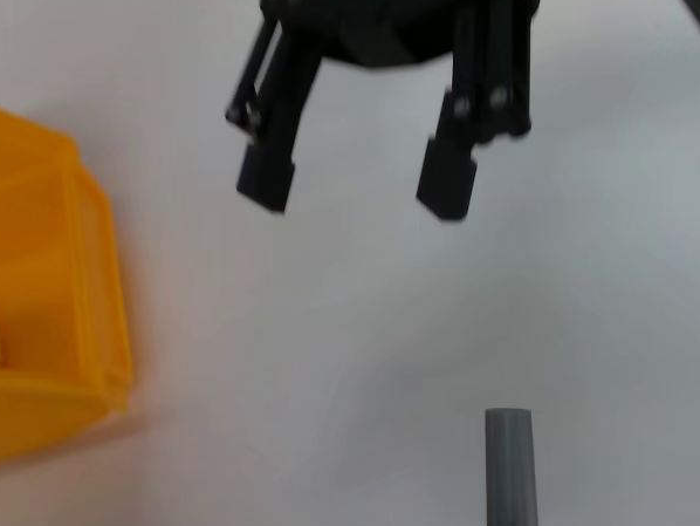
Tell me how far into the scene pixel [43, 435] sits, measured from the camera.
Answer: 31.2 centimetres
Quick one: depth of pixel [301, 279]?
Answer: 35.0 centimetres
How far back from the lens is pixel [683, 284]?
Answer: 31.2 centimetres
At what distance from the camera does pixel [461, 490] appear?
Answer: 29.5 centimetres
Estimate how far pixel [683, 284] lies from pixel [301, 279] in the physical scene.
Answer: 17.1 centimetres
Kindly provide the distance between pixel [344, 455] and pixel [461, 490].
Answer: 5.2 centimetres
What is the distance between the camera and pixel [358, 445]?
Answer: 31.1 centimetres
If I'm looking through this camera, how far away is pixel [344, 455]?
Answer: 31.1 centimetres
